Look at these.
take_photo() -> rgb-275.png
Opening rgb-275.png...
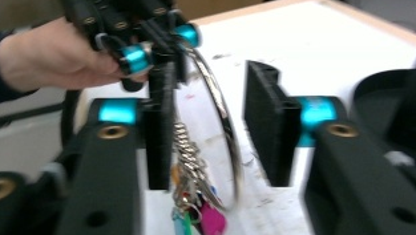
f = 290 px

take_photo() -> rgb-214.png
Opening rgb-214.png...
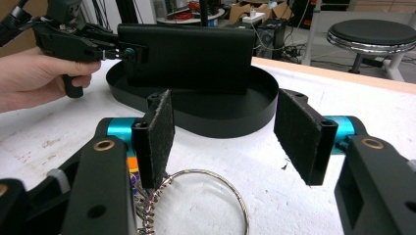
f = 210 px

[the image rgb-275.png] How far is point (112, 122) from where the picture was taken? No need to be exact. 8 centimetres
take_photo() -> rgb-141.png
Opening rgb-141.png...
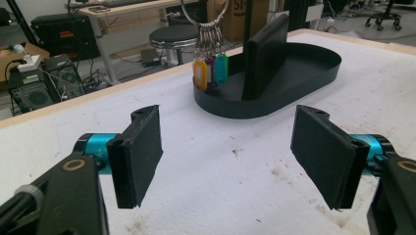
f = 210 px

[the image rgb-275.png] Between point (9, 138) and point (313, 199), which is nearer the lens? point (313, 199)
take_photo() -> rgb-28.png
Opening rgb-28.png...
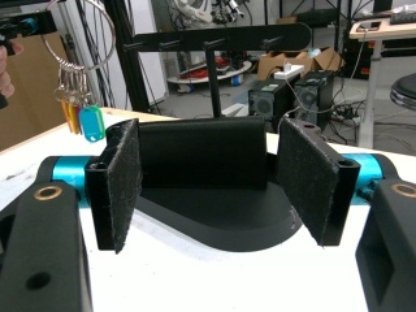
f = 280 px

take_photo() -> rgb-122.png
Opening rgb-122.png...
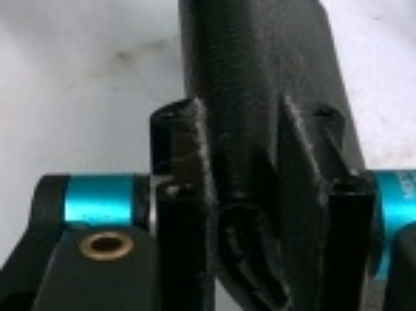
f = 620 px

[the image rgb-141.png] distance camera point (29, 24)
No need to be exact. 221 centimetres
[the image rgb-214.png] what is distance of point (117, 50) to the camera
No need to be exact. 29 centimetres
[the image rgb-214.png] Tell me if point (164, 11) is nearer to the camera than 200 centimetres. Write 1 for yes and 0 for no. 0
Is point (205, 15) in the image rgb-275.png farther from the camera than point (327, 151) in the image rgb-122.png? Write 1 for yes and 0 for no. 1
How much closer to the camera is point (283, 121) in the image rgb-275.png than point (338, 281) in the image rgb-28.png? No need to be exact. 16 centimetres
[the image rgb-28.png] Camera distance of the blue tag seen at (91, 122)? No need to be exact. 37 centimetres
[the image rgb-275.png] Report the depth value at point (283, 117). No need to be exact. 8 centimetres
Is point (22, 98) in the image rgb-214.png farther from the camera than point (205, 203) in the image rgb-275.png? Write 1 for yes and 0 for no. 1
